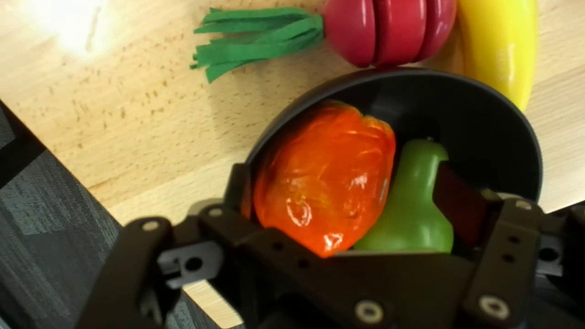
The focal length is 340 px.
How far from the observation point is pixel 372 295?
7.1 cm

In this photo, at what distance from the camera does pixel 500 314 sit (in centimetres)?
6.7

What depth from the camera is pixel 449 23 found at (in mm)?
156

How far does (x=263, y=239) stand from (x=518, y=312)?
0.059 meters

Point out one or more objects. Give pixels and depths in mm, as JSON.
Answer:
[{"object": "shiny red pepper", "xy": [324, 177], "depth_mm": 163}, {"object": "green pear", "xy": [417, 201], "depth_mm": 194}, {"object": "red radish", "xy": [401, 32], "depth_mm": 152}, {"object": "yellow banana", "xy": [502, 50], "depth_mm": 167}]

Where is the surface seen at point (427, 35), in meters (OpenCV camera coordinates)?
(0.063, -0.062, 0.158)

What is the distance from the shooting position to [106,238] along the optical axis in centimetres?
131.5

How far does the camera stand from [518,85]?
17.6 cm

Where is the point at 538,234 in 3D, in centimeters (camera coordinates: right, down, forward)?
(6.8, 1.9, 9.3)

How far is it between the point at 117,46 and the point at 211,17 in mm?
62

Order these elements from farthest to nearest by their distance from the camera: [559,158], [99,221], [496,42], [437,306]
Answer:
[99,221]
[559,158]
[496,42]
[437,306]

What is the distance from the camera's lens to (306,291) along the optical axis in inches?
2.89

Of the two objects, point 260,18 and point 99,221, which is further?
point 99,221

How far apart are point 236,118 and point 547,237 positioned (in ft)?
0.562

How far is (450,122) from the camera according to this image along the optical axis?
7.76 inches

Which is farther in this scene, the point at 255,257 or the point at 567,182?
the point at 567,182

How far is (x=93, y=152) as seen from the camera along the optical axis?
0.225m

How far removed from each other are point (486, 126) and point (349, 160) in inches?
3.19
